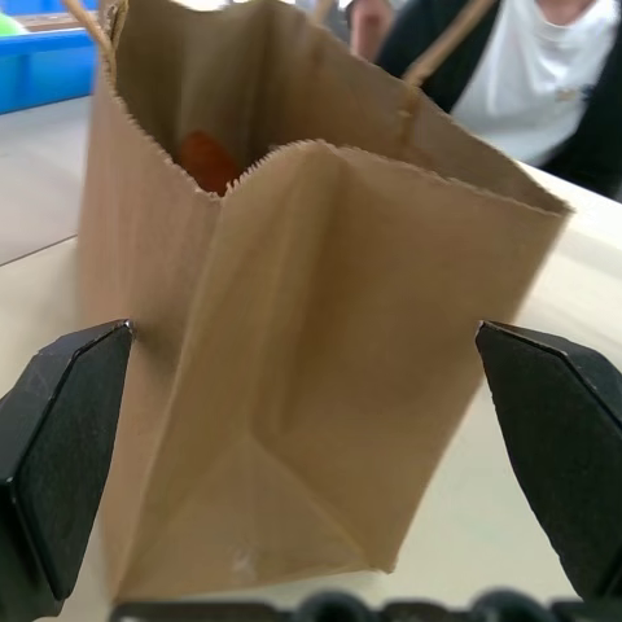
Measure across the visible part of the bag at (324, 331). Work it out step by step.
Physical span: about 19.6 cm
Edges: (319, 27), (328, 574)
Apparent span = sqrt((328 - 319)^2 + (574 - 27)^2) = 547 px
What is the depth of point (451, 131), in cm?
13.5
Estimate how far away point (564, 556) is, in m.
0.08
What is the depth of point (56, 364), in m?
0.07
